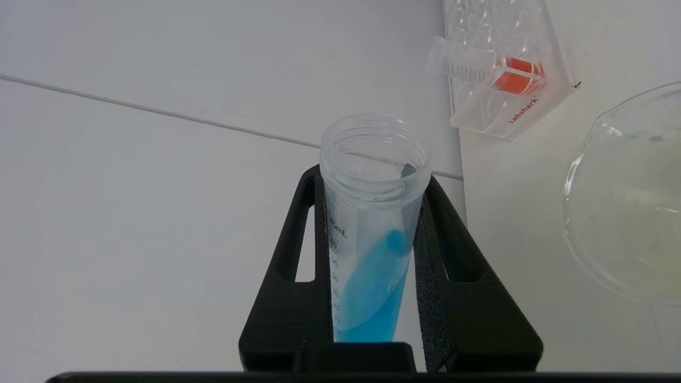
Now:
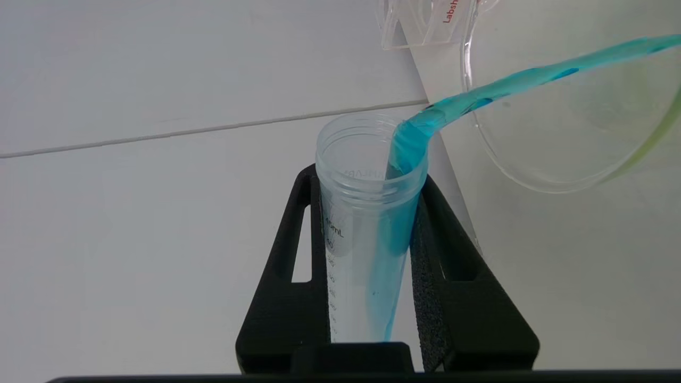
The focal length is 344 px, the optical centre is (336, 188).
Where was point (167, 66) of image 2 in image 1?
[245, 66]
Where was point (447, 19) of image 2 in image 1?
[512, 120]
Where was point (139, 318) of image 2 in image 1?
[146, 286]
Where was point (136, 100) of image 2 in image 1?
[208, 86]
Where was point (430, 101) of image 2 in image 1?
[464, 179]
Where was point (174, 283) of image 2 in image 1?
[190, 264]
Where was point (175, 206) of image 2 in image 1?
[213, 193]
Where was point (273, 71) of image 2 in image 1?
[337, 104]
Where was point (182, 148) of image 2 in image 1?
[236, 143]
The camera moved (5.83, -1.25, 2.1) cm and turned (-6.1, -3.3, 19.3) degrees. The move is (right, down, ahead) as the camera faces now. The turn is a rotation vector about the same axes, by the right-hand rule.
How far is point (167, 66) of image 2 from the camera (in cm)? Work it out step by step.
Match in image 1: (245, 66)
Lens distortion: small
Without the rotation = (245, 66) rotated by (6.1, 3.3, -19.3) degrees = (221, 61)
Disparity in x = 221 − 167 = 54 px
Pixels from centre = 221 − 336 = -115 px
Depth = (focal length × move right − pixels from centre × move ahead) / disparity = (344 × 5.83 − (-115) × 2.1) / 54 = (2005.52 − (-241.5)) / 54 = 2247.02 / 54 = 41.6 cm
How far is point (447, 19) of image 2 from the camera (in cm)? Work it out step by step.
Match in image 1: (512, 120)
Lens distortion: small
Without the rotation = (512, 120) rotated by (6.1, 3.3, -19.3) degrees = (503, 17)
Disparity in x = 503 − 447 = 56 px
Pixels from centre = 503 − 336 = 167 px
Depth = (focal length × move right − pixels from centre × move ahead) / disparity = (344 × 5.83 − 167 × 2.1) / 56 = (2005.52 − 350.7) / 56 = 1654.82 / 56 = 29.6 cm
